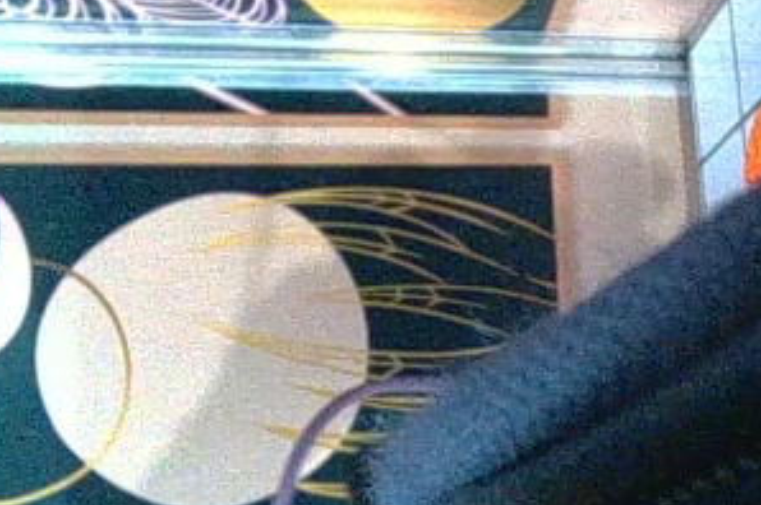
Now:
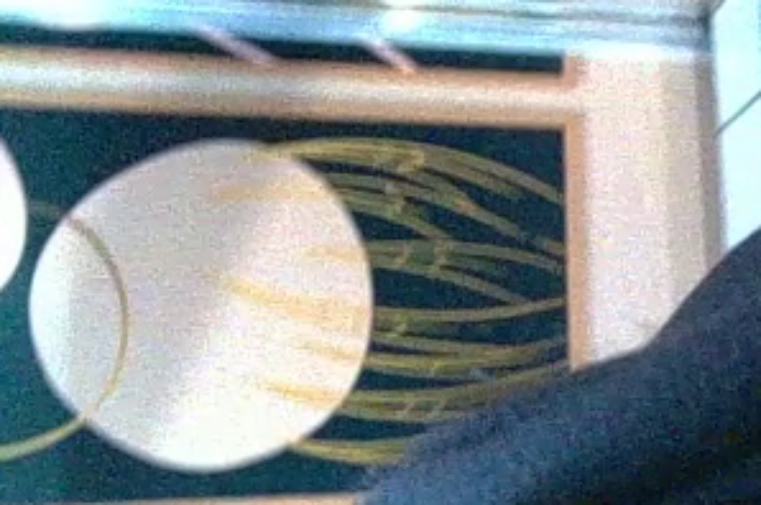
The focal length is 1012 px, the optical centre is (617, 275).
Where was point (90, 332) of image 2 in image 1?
[96, 382]
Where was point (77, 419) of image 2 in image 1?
[85, 467]
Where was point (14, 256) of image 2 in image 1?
[19, 311]
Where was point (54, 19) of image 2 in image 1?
[53, 80]
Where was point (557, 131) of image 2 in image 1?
[545, 169]
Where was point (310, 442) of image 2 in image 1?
[311, 483]
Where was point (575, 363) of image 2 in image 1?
hidden
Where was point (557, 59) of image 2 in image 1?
[542, 101]
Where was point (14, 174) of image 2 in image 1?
[18, 232]
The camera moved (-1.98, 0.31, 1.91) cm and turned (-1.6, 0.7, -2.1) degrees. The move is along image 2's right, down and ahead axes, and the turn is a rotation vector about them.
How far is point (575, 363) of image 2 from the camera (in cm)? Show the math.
Same point in image 1: hidden, so can't triangulate
Depth by eye ≈ 84.2 cm
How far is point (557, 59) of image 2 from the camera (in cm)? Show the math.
Same point in image 1: (542, 101)
Lens distortion: small
With the camera's turn undone = (542, 101) rotated by (1.6, -0.7, 2.1) degrees = (536, 69)
Shift in x = 536 - 557 = -21 px
Pixels from centre = 536 - 617 = -81 px
Depth = (focal length · move right - pixels from centre · move ahead) / shift = (1012 · (-1.98) - (-81) · 1.91) / (-21) = (-2003.76 - (-154.71)) / (-21) = -1849.05 / (-21) = 88.0 cm
